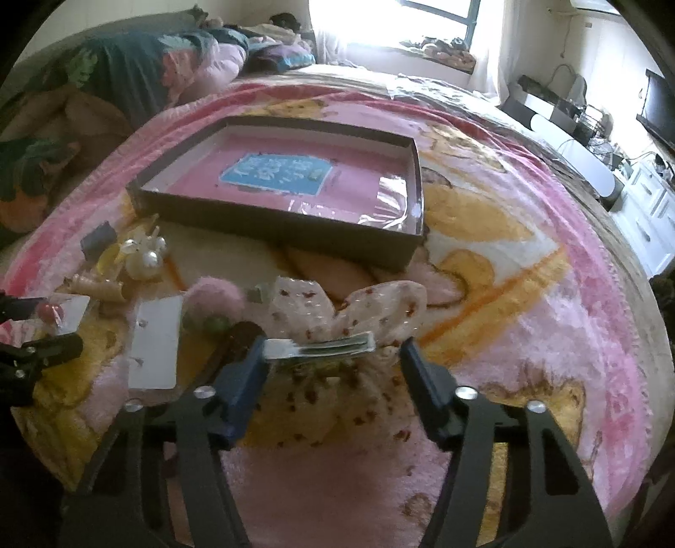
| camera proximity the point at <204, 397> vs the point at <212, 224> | point at <204, 397> |
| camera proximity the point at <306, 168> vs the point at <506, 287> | point at <506, 287> |
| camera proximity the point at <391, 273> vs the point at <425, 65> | point at <391, 273> |
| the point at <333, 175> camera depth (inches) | 11.2 |
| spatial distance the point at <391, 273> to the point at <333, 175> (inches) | 5.8 |
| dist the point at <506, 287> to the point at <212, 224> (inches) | 10.9 |
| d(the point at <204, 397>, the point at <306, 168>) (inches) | 10.9 |
